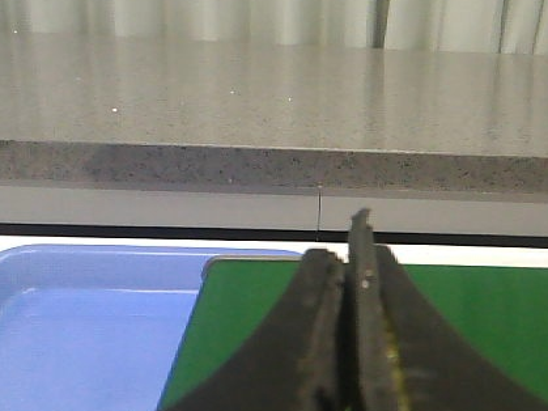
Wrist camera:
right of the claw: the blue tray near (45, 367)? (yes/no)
no
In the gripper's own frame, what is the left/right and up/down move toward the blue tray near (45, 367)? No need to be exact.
Shift 0.19 metres to the left and 0.21 metres down.
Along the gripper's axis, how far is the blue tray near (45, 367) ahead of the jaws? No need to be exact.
0.25 metres more.
